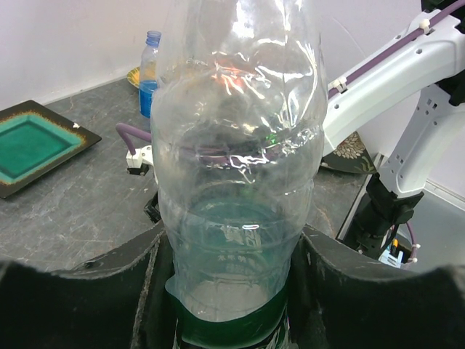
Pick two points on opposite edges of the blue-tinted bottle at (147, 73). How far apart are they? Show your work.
Physical size ≈ 17.8 cm
Endpoints: (145, 116), (151, 31)
Apparent size = √((151 - 145)² + (116 - 31)²) = 85 px
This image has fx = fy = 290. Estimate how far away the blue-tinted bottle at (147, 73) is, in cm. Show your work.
Depth = focal length · physical size / apparent size = 290 · 17.8 / 85 = 60.7 cm
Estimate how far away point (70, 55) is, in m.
0.684
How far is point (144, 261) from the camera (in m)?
0.079
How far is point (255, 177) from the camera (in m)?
0.080
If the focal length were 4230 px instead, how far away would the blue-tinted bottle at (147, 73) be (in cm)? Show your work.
Depth = focal length · physical size / apparent size = 4230 · 17.8 / 85 = 885.8 cm
